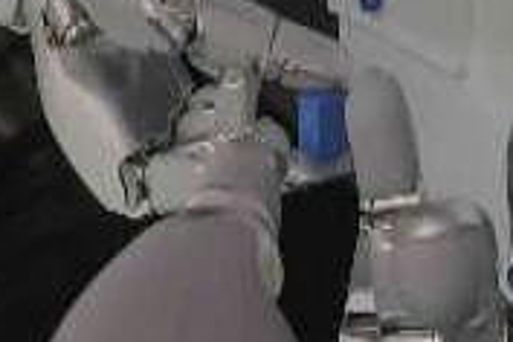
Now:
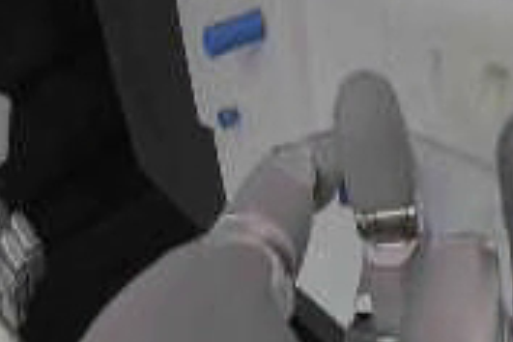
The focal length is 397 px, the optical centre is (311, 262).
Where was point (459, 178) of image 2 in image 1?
out of view
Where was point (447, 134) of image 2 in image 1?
out of view
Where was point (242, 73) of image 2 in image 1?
out of view
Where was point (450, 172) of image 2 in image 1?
out of view
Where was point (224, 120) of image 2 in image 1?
[366, 3]
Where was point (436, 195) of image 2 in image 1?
out of view
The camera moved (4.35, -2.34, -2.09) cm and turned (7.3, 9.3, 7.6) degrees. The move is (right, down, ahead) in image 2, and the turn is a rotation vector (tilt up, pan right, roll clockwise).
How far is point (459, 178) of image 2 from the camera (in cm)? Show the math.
Same point in image 1: out of view, so can't triangulate
Depth ≈ 17.0 cm
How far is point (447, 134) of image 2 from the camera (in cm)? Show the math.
Same point in image 1: out of view, so can't triangulate
Depth ≈ 16.1 cm
